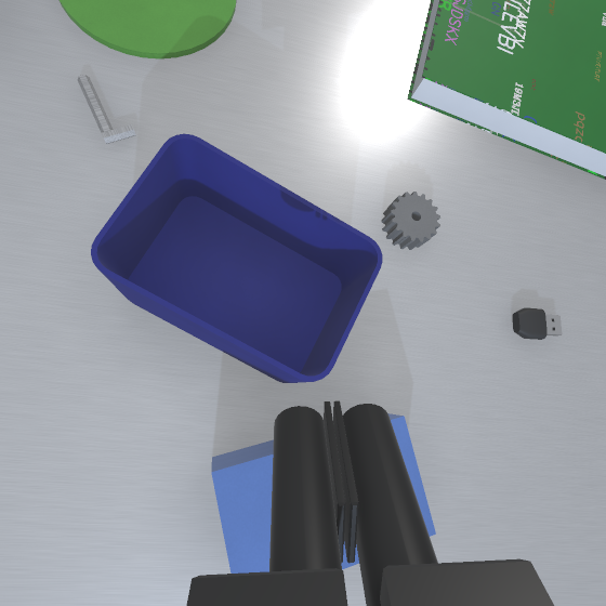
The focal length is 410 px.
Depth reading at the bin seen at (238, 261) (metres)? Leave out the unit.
0.213
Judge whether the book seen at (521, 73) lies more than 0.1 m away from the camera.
Yes.
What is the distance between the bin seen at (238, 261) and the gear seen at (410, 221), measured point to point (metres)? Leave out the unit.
0.098
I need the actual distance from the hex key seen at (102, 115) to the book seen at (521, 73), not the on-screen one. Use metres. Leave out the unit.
0.251
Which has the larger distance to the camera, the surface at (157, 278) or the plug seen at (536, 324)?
plug seen at (536, 324)
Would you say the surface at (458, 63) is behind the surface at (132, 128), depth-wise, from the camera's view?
Yes.
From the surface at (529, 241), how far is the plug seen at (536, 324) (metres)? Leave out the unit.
0.056
